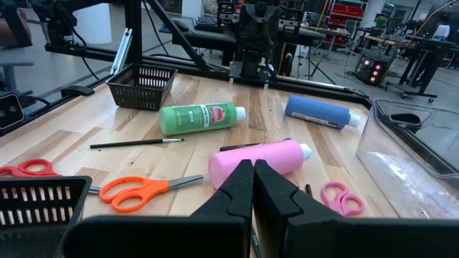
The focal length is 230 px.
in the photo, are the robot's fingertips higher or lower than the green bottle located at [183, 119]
In the photo, the robot's fingertips appear lower than the green bottle located at [183, 119].
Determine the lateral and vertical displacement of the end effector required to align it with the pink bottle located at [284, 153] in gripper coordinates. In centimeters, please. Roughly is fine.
The alignment correction needed for the pink bottle located at [284, 153] in gripper coordinates is 7 centimeters to the right and 9 centimeters down.
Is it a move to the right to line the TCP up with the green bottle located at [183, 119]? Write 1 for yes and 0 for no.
0
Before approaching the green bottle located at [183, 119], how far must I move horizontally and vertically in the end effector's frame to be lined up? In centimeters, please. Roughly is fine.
To center the green bottle located at [183, 119] on the tool axis, the gripper moves 9 centimeters to the left and 7 centimeters down.
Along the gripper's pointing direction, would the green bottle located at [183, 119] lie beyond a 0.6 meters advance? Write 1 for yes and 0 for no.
0
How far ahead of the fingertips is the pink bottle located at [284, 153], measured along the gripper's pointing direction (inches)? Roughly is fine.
For the fingertips to be even with the pink bottle located at [284, 153], the arm must advance 8 inches.
